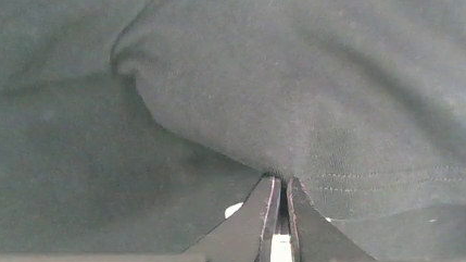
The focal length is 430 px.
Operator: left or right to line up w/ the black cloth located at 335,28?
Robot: right
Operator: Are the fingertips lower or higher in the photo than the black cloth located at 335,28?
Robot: lower
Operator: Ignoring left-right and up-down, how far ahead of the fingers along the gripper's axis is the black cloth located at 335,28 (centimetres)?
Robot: 5.7 cm
